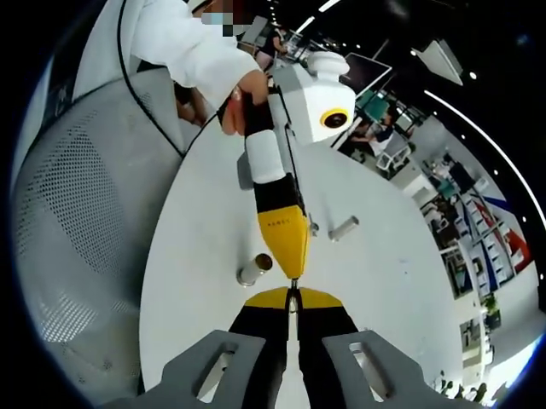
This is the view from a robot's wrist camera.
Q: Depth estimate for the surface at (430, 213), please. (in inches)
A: 118.6 in
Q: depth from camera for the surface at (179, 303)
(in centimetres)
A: 16.0 cm
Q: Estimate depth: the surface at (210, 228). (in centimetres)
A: 23.7 cm
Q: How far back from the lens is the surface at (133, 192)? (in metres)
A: 0.186 m
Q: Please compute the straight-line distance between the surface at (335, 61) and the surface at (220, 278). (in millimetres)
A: 263 mm
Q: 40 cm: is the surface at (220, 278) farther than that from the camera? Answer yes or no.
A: No
